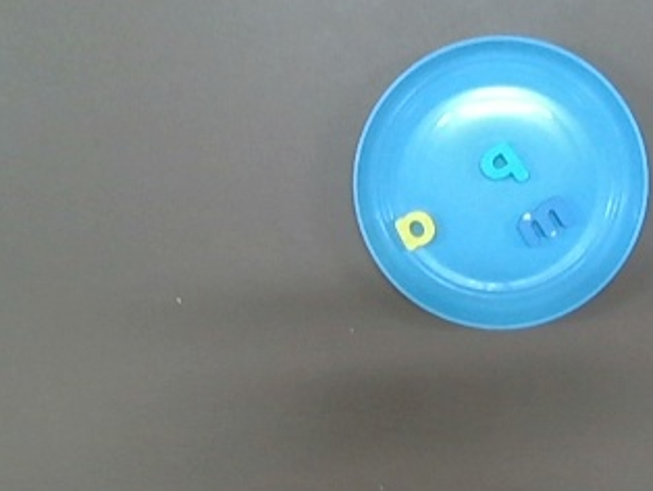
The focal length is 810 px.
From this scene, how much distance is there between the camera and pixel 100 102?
58.4 centimetres

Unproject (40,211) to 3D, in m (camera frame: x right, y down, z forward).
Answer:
(-0.201, -0.025, 0.603)

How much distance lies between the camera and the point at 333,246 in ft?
1.893

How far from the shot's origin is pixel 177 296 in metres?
0.599

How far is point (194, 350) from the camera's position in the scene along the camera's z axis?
60.4 cm

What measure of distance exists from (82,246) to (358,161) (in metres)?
0.213

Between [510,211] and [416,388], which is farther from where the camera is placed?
[416,388]

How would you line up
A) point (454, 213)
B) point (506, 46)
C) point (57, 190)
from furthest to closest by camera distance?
1. point (57, 190)
2. point (454, 213)
3. point (506, 46)

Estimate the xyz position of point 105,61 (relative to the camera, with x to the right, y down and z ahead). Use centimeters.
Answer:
(-15.1, -12.8, 57.9)

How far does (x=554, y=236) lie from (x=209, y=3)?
0.940ft

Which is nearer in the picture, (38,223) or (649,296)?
(649,296)

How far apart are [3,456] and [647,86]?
541mm

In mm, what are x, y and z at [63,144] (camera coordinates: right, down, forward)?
(-182, -71, 593)

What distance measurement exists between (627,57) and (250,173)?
0.896ft

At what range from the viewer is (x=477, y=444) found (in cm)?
58.5

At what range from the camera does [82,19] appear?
1.892ft

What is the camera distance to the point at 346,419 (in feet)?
1.956

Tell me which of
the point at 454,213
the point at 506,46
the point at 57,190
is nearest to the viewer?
the point at 506,46

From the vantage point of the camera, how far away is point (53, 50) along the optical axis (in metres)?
0.583

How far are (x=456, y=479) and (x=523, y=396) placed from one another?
8.0cm

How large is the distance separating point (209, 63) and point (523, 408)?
331mm

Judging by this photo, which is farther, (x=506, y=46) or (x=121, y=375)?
(x=121, y=375)

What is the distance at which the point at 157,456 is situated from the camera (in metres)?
0.622
